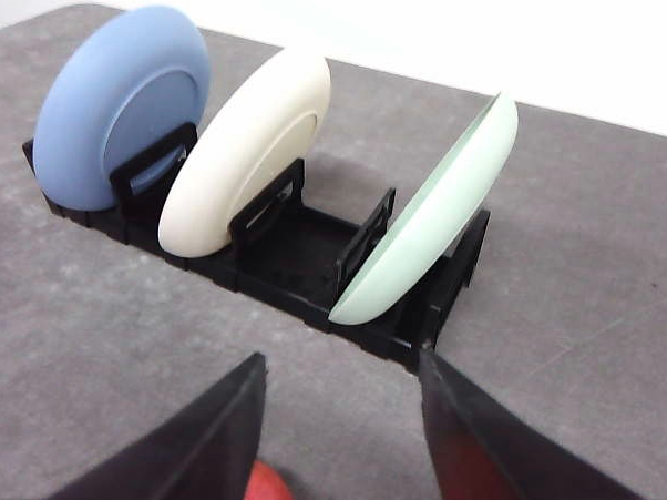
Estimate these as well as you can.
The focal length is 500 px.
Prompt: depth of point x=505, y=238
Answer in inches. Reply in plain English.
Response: Approximately 19.2 in.

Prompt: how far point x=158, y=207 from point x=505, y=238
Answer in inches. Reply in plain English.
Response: About 13.3 in, straight-line.

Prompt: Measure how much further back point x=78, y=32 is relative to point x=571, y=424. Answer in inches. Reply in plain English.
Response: My estimate is 19.1 in.

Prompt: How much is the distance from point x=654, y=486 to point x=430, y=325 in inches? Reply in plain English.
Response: Looks like 6.8 in.

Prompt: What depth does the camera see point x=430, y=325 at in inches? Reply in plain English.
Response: I'd estimate 13.3 in.

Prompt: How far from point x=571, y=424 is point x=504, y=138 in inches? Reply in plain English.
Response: That's roughly 8.1 in.

